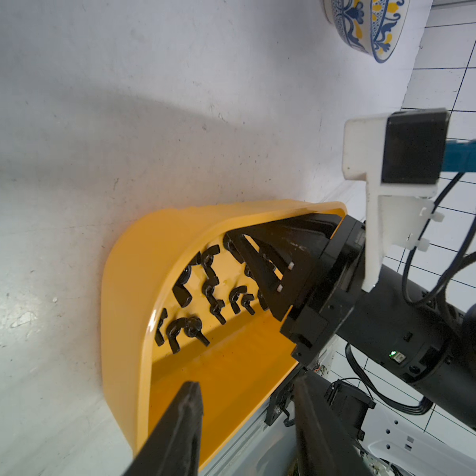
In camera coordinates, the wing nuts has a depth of 216 mm.
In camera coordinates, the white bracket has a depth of 136 mm.
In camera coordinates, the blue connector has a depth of 122 mm.
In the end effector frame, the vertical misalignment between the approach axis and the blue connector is 64 mm up.
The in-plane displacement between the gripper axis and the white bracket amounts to 66 mm to the right and 54 mm up.
